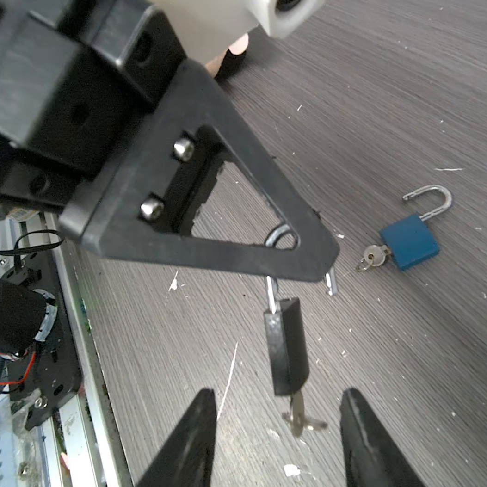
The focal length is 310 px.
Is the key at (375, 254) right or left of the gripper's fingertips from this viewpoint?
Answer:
Right
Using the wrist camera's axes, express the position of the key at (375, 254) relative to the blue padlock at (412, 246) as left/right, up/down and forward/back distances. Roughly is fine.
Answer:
Left by 0.03 meters, down by 0.01 meters, forward by 0.01 meters
